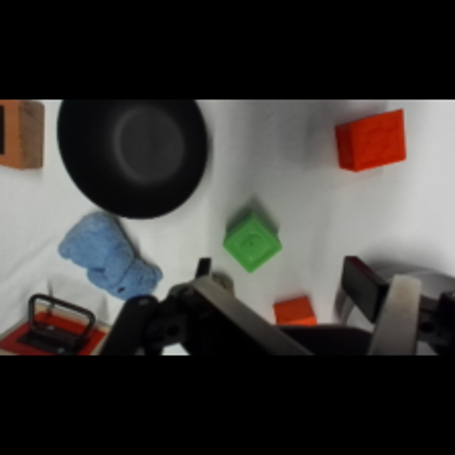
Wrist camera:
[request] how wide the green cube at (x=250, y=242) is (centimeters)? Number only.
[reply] 5.9
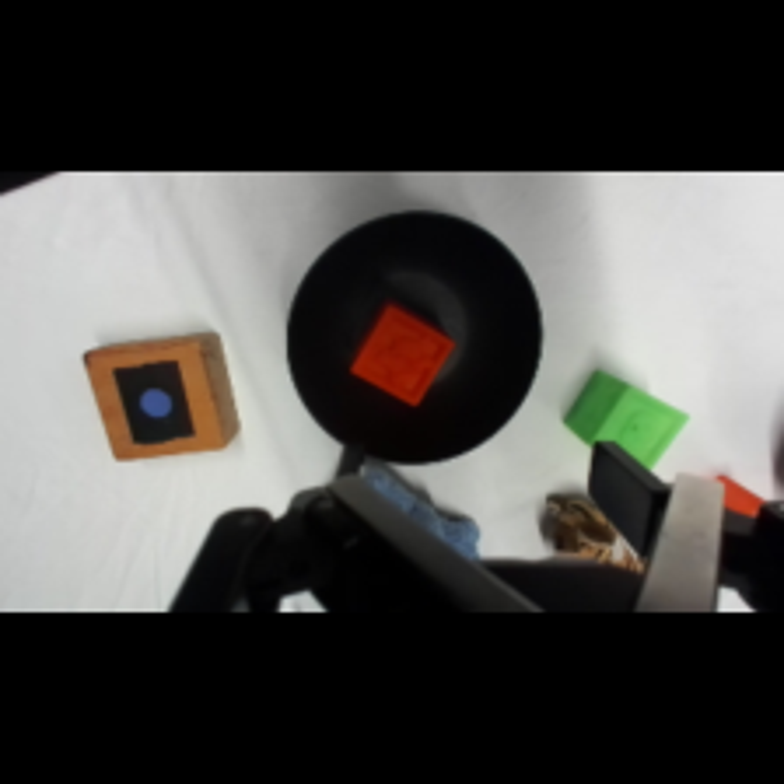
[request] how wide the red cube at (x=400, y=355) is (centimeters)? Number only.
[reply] 5.5
